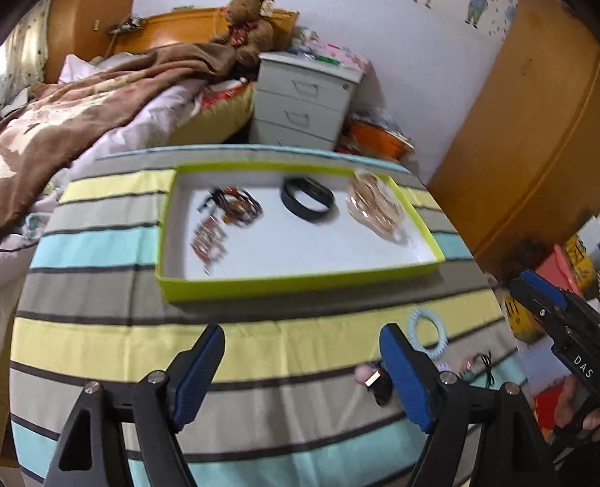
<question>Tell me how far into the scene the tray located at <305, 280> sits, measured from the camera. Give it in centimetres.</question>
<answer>19.0 centimetres.</answer>
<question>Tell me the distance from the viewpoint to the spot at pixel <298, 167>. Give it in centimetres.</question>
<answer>28.6 centimetres.</answer>
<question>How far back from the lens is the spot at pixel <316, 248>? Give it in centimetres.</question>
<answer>24.5 centimetres.</answer>
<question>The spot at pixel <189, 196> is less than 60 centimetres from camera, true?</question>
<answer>Yes.</answer>
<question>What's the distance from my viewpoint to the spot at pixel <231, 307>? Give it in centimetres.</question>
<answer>18.5 centimetres.</answer>
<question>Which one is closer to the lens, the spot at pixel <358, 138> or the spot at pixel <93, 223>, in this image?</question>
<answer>The spot at pixel <93, 223>.</answer>
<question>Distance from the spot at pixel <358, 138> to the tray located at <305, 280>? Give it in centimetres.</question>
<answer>111.7 centimetres.</answer>
